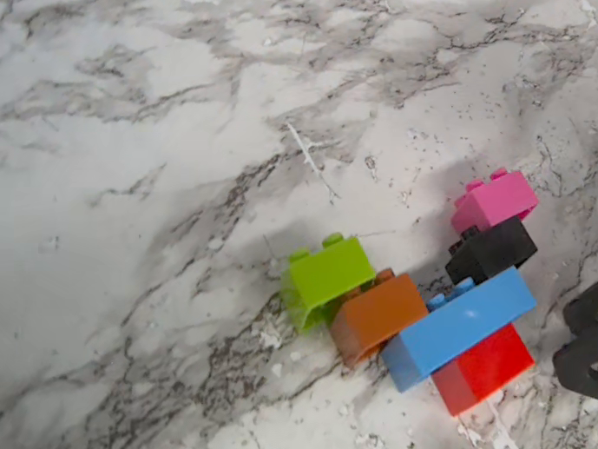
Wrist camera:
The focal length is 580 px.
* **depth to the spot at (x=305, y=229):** 28.3 centimeters.
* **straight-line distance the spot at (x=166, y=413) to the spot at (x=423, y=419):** 10.3 centimeters.
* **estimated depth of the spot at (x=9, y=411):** 24.5 centimeters.
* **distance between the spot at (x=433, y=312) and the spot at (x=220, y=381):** 8.9 centimeters.
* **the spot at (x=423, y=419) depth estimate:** 25.6 centimeters.
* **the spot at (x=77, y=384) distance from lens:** 25.0 centimeters.
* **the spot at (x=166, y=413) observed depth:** 24.8 centimeters.
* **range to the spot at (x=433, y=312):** 23.8 centimeters.
